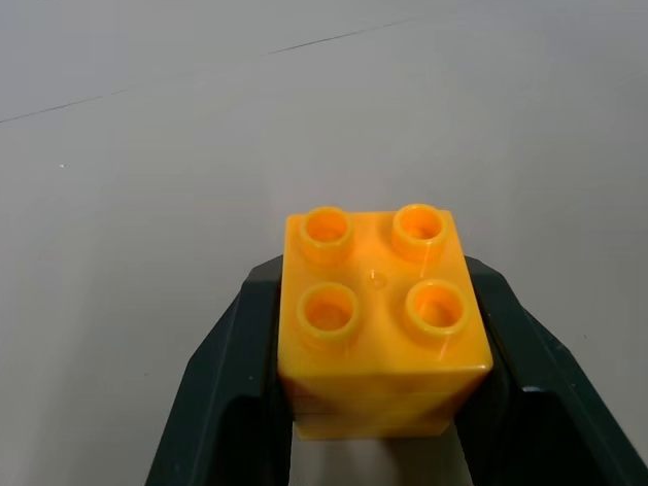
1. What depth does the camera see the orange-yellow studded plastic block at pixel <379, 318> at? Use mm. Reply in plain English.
Relative to the camera, the orange-yellow studded plastic block at pixel <379, 318> sits at a depth of 65 mm.
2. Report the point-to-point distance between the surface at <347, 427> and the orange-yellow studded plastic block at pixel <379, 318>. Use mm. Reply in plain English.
The surface at <347, 427> and the orange-yellow studded plastic block at pixel <379, 318> sit about 29 mm from each other.
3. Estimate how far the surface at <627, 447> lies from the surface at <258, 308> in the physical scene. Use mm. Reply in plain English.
Measured in 3D, the distance from the surface at <258, 308> to the surface at <627, 447> is 55 mm.
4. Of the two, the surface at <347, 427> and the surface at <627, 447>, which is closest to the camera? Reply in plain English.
For the surface at <347, 427> versus the surface at <627, 447>, closer to the camera is the surface at <627, 447>.
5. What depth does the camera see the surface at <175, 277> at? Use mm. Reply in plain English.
Measured from the camera, the surface at <175, 277> is 112 mm away.
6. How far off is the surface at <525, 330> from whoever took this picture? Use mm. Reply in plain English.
The camera sees the surface at <525, 330> at a depth of 63 mm.
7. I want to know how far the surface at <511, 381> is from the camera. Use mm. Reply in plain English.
In this image, the depth of the surface at <511, 381> is roughly 57 mm.
